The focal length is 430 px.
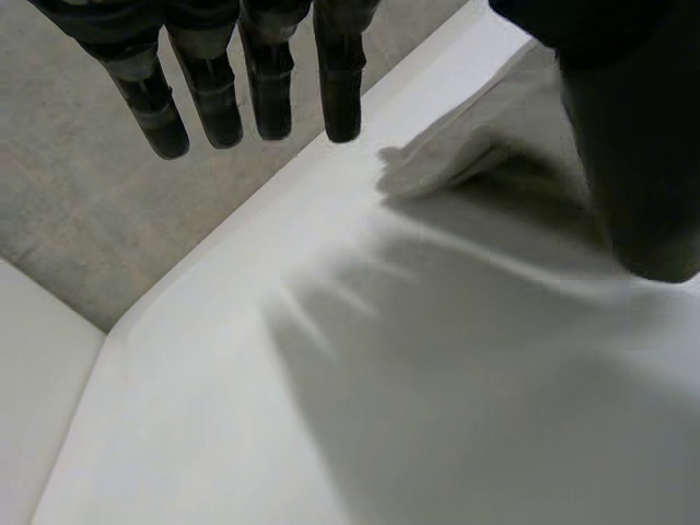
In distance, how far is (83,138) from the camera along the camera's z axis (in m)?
0.531

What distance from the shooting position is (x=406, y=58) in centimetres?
63.6

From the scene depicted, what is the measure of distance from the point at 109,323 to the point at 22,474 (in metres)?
0.300

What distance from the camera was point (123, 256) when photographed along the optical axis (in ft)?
1.907

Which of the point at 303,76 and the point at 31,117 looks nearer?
the point at 31,117

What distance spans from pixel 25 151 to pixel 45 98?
6.8 cm

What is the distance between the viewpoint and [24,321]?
0.463 metres

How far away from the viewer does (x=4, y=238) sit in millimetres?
529

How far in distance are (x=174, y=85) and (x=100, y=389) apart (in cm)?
38.0

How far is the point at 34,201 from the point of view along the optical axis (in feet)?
1.740

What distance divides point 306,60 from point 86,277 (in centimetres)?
42.2

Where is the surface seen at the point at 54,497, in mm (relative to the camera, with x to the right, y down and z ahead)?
(-206, 160, 296)

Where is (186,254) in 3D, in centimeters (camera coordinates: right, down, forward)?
(-23.3, -1.7, 60.8)

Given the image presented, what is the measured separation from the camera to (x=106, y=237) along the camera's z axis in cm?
56.9

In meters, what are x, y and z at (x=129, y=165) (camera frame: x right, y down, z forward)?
(-0.289, -0.131, 0.556)

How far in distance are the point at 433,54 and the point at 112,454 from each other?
53.0cm

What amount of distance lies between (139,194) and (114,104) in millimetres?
113

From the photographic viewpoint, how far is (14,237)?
20.98 inches

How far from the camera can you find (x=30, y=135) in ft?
1.676
